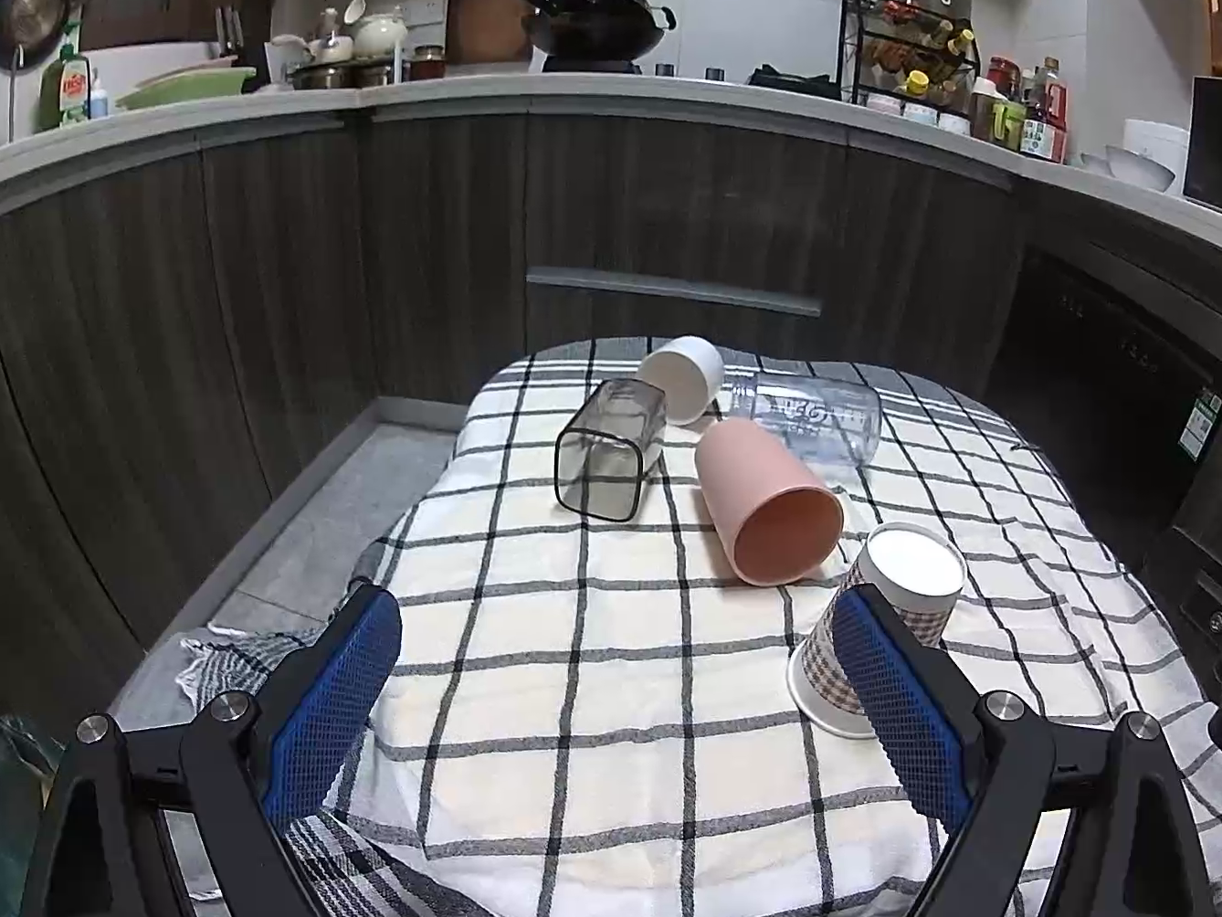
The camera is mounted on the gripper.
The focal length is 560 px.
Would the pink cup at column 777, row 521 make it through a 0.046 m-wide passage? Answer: No.
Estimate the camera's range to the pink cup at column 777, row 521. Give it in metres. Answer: 0.344 m.
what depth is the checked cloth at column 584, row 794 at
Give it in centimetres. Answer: 20.8 cm.
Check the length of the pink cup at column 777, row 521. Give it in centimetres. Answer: 11.5 cm.
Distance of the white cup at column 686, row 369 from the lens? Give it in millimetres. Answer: 465 mm.
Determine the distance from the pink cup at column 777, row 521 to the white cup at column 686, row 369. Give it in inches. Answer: 6.7 in.
